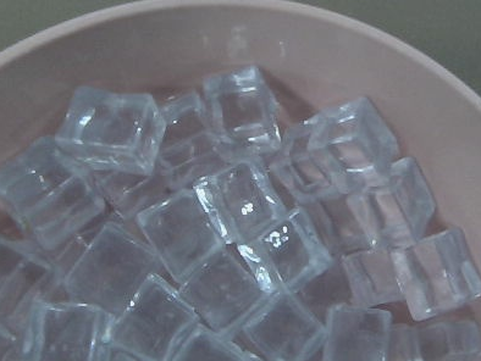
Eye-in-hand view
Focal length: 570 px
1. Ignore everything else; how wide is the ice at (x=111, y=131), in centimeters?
Around 3 cm, I'd say.
